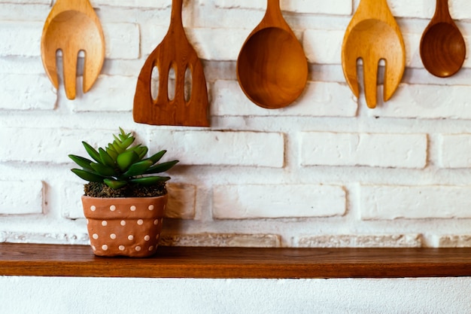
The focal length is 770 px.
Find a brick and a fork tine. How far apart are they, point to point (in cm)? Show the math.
Brick: at (302, 107), depth ≈ 99.3 cm
Fork tine: at (70, 71), depth ≈ 96.5 cm
Offset across the image ≈ 29.7 cm
Depth offset = 99.3 - 96.5 = 2.8 cm
Distance = sqrt(offset across the image^2 + depth offset^2) = sqrt(29.7^2 + 2.8^2) = 29.8 cm
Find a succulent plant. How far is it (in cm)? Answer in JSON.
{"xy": [121, 163], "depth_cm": 90.1}
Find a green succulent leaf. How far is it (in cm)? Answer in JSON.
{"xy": [149, 180], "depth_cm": 90.7}
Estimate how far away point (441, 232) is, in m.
1.014
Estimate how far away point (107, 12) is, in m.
0.977
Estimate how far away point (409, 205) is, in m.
1.001
